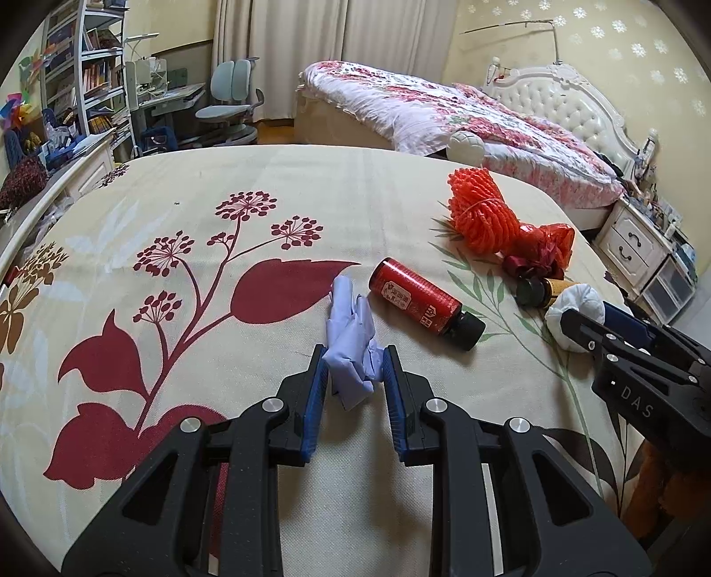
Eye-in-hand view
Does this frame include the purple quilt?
No

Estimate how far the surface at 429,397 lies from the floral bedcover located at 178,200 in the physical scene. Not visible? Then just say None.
28.0 centimetres

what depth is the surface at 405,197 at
26.4 centimetres

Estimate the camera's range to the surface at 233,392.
11.8 centimetres

